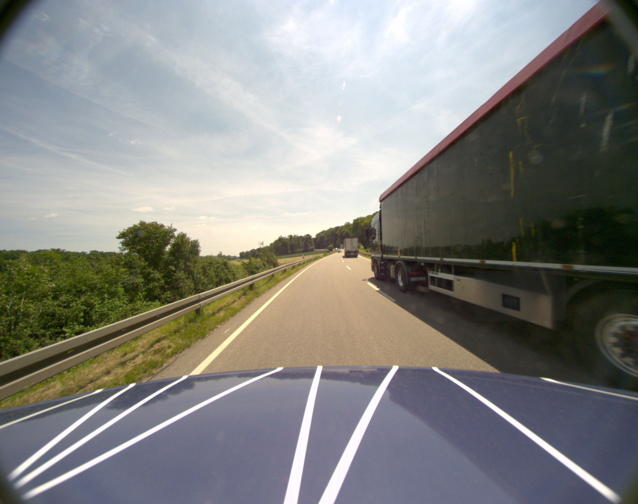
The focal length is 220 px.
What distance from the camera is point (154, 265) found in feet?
36.5

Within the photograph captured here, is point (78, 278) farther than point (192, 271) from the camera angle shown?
No

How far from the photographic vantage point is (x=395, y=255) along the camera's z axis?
8.61m

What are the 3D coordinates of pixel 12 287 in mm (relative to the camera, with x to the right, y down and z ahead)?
(-8343, 895, 6069)

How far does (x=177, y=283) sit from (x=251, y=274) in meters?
10.7

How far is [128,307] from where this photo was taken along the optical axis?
924 cm

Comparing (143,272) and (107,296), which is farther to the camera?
(143,272)

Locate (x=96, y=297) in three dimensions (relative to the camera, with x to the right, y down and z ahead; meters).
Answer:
(-7.72, 1.50, 7.74)

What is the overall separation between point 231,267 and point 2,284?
11.3m

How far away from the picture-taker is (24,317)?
5.36 meters

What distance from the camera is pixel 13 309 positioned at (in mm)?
5316

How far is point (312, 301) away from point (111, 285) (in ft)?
23.3

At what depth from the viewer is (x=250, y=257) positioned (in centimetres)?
2445

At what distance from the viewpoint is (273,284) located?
1165 centimetres

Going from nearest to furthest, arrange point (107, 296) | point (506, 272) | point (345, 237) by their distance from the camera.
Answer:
point (506, 272) → point (107, 296) → point (345, 237)

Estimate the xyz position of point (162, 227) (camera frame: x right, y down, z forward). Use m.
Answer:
(-8.26, -1.40, 11.73)

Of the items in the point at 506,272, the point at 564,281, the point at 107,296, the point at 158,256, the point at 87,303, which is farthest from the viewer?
the point at 158,256

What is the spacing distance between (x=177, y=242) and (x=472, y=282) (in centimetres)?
1346

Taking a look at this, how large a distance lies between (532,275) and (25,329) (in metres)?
10.4

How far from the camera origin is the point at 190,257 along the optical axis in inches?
536

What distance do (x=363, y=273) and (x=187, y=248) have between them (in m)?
11.5

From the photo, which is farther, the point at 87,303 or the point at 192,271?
the point at 192,271

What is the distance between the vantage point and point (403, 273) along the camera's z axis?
27.1 feet
